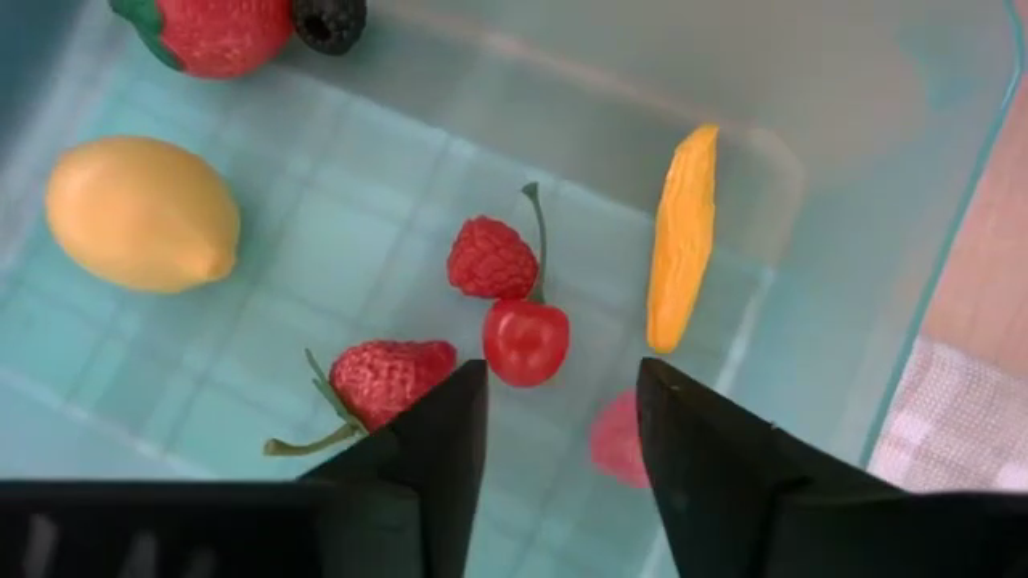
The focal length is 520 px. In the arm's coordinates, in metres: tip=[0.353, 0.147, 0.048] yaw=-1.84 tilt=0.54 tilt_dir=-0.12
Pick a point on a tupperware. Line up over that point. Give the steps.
Tupperware: at (836, 321)
Spot straight below the gripper: (567, 386)
Error right in the picture ≈ 0.079 m
Error up in the picture ≈ 0.018 m
Picture right, in the arm's axes = (cos(yaw), sin(yaw)) = (cos(-1.84), sin(-1.84)) = (-0.266, -0.964)
Picture up, in the arm's axes = (-sin(yaw), cos(yaw)) = (0.964, -0.266)
Move = error right × picture right + error up × picture up = 0.079 × (-0.266, -0.964) + 0.018 × (0.964, -0.266) = (-0.004, -0.081) m
Goal = tip + move = (0.353, 0.147) + (-0.004, -0.081) = (0.349, 0.066) m
Length of the move = √((-0.004)² + (-0.081)²) = 0.081 m
Lined up before moving (within 0.02 m)? 0.081 ≥ 0.02, so no
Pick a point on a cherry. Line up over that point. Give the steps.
Cherry: at (526, 341)
Spot straight below the gripper: (567, 386)
Error right in the picture ≈ -0.010 m
Error up in the picture ≈ 0.011 m
Picture right, in the arm's axes = (cos(yaw), sin(yaw)) = (cos(-1.84), sin(-1.84)) = (-0.266, -0.964)
Picture up, in the arm's axes = (-sin(yaw), cos(yaw)) = (0.964, -0.266)
Move = error right × picture right + error up × picture up = -0.010 × (-0.266, -0.964) + 0.011 × (0.964, -0.266) = (0.013, 0.007) m
Goal = tip + move = (0.353, 0.147) + (0.013, 0.007) = (0.366, 0.154) m
Length of the move = √(0.013² + 0.007²) = 0.015 m
Lined up before moving (within 0.02 m)? 0.015 < 0.02, so yes
